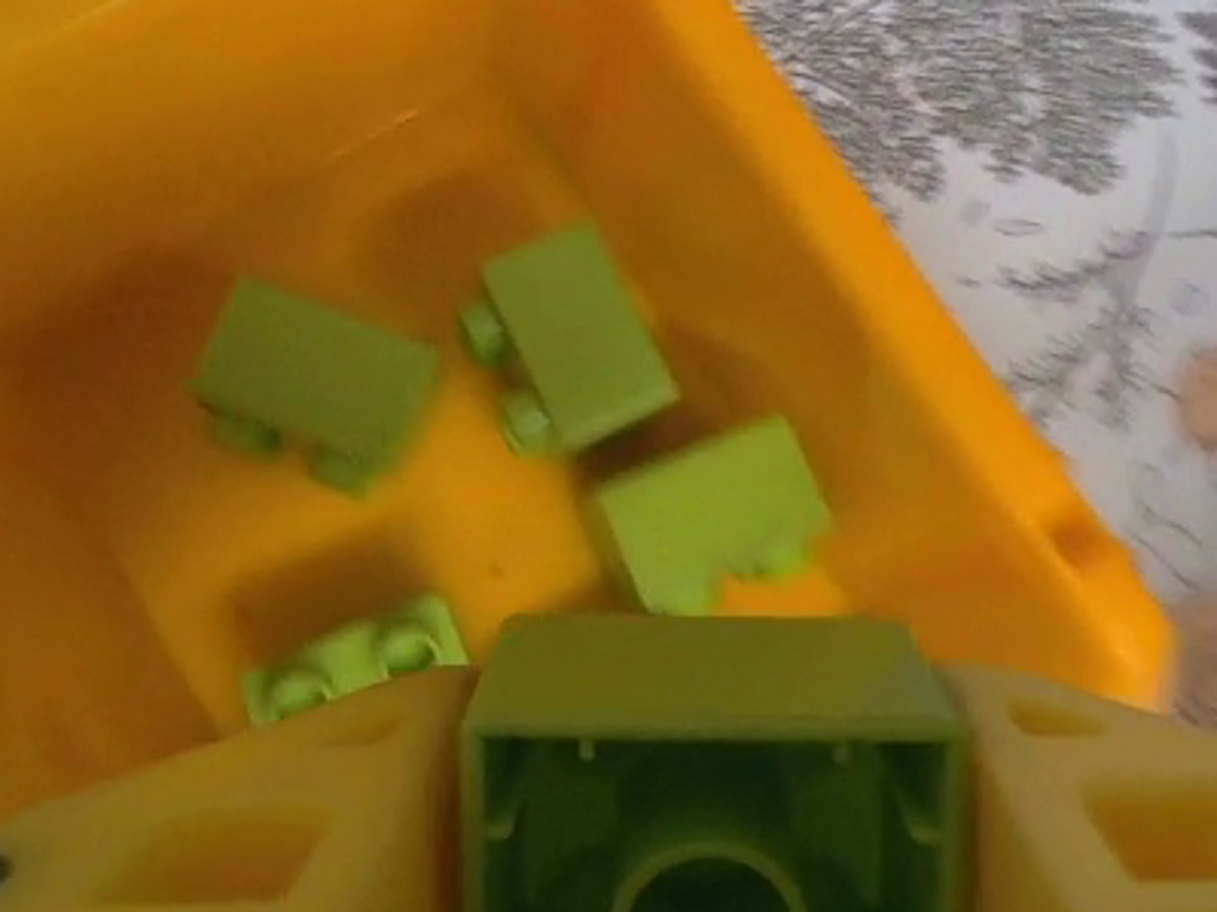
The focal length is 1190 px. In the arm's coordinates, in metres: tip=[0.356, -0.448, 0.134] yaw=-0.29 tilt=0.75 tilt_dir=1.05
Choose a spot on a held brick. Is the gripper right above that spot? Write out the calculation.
Held brick: at (706, 675)
Spot straight below the gripper: (707, 717)
Gap right in the picture ≈ -0.003 m
Gap up in the picture ≈ 0.004 m
Picture right, in the arm's axes = (cos(yaw), sin(yaw)) = (cos(-0.29), sin(-0.29)) = (0.958, -0.286)
Picture up, in the arm's axes = (-sin(yaw), cos(yaw)) = (0.286, 0.958)
Move = gap right × picture right + gap up × picture up = -0.003 × (0.958, -0.286) + 0.004 × (0.286, 0.958) = (-0.002, 0.005) m
Goal = tip + move = (0.356, -0.448) + (-0.002, 0.005) = (0.354, -0.443) m
Distance to move = √((-0.002)² + 0.005²) = 0.005 m
Lined up (within 0.02 m)? 0.005 < 0.02, so yes
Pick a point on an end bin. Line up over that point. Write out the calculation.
End bin: at (65, 68)
Spot straight below the gripper: (707, 717)
Gap right in the picture ≈ -0.066 m
Gap up in the picture ≈ 0.069 m
Picture right, in the arm's axes = (cos(yaw), sin(yaw)) = (cos(-0.29), sin(-0.29)) = (0.958, -0.286)
Picture up, in the arm's axes = (-sin(yaw), cos(yaw)) = (0.286, 0.958)
Move = gap right × picture right + gap up × picture up = -0.066 × (0.958, -0.286) + 0.069 × (0.286, 0.958) = (-0.043, 0.085) m
Goal = tip + move = (0.356, -0.448) + (-0.043, 0.085) = (0.313, -0.363) m
Distance to move = √((-0.043)² + 0.085²) = 0.095 m
Lined up before moving (within 0.02 m)? 0.095 ≥ 0.02, so no
